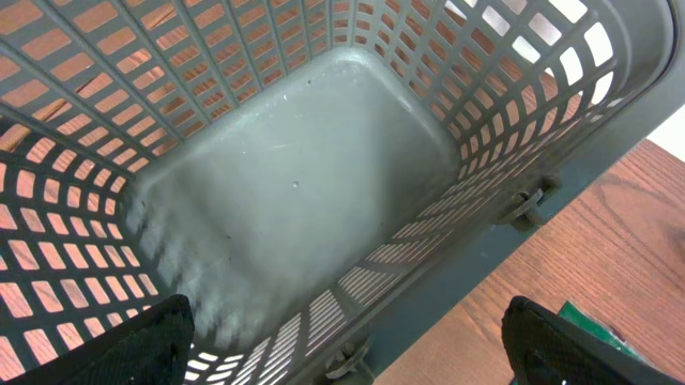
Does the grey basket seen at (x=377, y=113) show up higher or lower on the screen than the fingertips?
Higher.
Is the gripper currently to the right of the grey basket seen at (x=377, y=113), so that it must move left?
No.
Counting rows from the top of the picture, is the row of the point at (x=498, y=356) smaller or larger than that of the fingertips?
Larger.
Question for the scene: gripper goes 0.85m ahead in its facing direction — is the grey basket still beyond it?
No.
